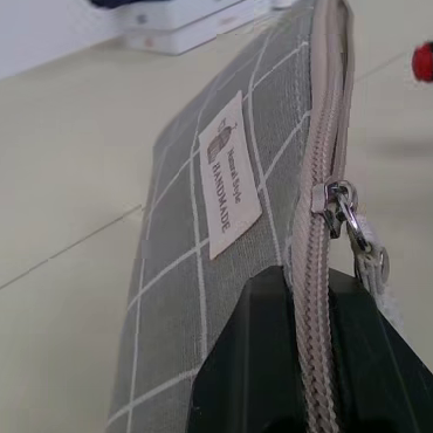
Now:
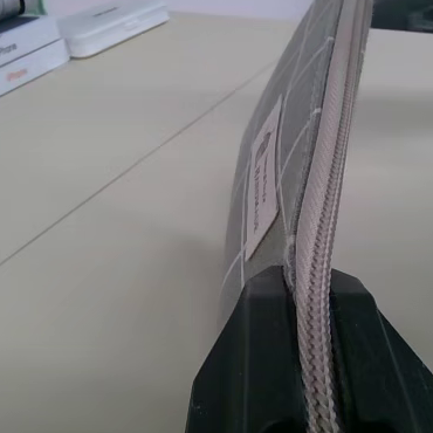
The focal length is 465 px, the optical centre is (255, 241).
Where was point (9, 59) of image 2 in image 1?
[224, 5]
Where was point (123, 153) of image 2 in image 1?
hidden
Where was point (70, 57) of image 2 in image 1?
[272, 8]
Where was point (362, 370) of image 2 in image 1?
on the gripper
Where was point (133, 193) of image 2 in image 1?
hidden
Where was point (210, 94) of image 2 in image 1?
[413, 42]
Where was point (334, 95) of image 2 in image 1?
moved
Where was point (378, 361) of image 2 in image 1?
on the gripper
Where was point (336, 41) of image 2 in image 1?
moved
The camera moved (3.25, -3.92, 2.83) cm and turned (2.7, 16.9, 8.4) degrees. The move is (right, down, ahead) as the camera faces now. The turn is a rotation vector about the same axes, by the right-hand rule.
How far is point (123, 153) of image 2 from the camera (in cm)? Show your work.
In image 1: hidden, so can't triangulate
Depth ≈ 36.5 cm
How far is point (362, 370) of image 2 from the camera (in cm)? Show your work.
In image 1: it moves with the camera, so can't triangulate
Depth ≈ 6.1 cm
